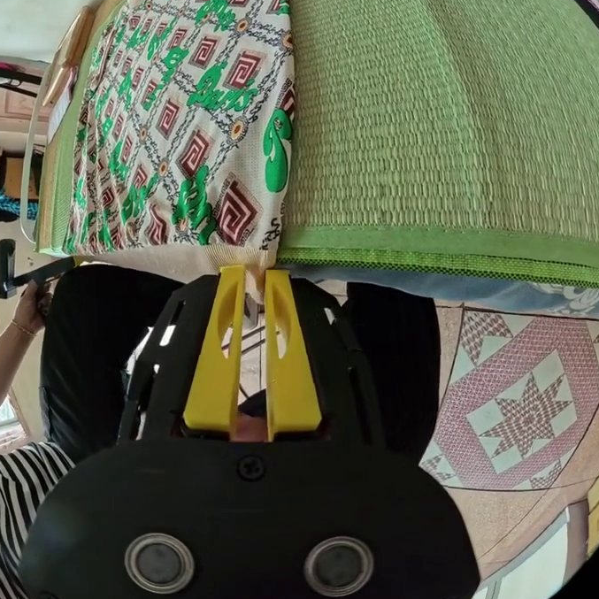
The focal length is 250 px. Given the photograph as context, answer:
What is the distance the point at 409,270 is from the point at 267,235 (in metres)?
0.088

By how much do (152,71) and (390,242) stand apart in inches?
14.29

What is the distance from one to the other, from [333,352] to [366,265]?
77 millimetres

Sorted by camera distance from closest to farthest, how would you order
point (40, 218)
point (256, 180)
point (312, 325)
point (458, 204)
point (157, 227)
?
point (312, 325), point (458, 204), point (256, 180), point (157, 227), point (40, 218)

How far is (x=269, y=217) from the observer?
151mm

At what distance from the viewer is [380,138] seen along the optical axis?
0.128 meters

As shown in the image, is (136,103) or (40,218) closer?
(136,103)

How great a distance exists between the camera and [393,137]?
0.412 ft

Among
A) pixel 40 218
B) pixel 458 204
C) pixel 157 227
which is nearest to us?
pixel 458 204

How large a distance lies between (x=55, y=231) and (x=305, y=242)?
733 millimetres

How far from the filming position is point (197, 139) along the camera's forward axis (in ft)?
0.585

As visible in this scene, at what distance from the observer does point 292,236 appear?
158mm

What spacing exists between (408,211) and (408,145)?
4.1 centimetres

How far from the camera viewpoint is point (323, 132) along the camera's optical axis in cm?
14.0

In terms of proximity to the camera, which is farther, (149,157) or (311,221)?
(149,157)

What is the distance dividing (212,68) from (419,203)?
0.727 ft

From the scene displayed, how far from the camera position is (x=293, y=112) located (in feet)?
0.463

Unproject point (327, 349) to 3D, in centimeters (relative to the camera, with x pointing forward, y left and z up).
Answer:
(8.4, -1.0, -1.7)

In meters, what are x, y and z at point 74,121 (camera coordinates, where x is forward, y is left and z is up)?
(0.349, 0.563, 0.458)

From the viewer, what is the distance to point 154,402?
0.191ft

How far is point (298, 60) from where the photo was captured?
0.451 feet

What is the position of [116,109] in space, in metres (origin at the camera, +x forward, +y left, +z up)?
(0.246, 0.282, 0.306)

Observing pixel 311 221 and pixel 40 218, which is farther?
pixel 40 218
